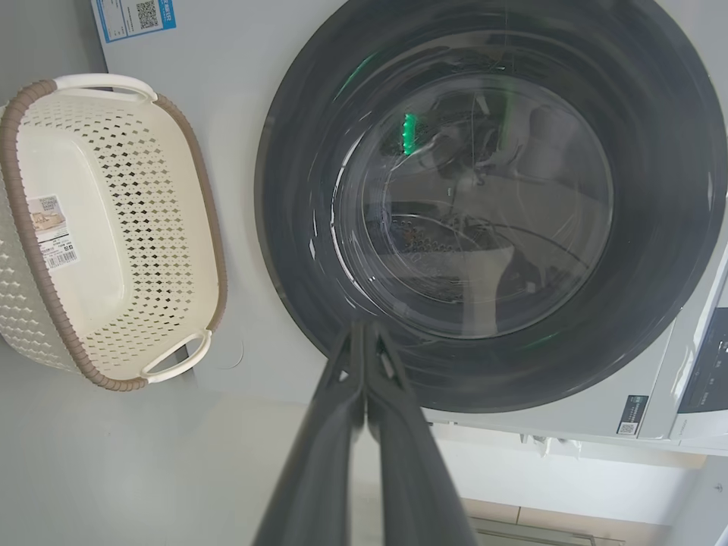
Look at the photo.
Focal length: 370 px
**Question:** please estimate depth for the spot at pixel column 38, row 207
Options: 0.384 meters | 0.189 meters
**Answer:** 0.384 meters

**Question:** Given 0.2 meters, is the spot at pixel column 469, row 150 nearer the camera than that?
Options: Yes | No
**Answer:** No

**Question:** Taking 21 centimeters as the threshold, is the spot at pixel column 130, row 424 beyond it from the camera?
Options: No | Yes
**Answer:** Yes

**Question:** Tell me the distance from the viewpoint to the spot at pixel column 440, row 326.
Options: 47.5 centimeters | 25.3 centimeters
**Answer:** 47.5 centimeters

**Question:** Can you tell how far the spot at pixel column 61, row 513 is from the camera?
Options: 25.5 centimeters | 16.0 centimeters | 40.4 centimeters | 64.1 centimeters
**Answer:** 40.4 centimeters

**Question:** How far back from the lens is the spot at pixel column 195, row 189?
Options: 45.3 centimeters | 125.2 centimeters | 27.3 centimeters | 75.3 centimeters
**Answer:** 45.3 centimeters

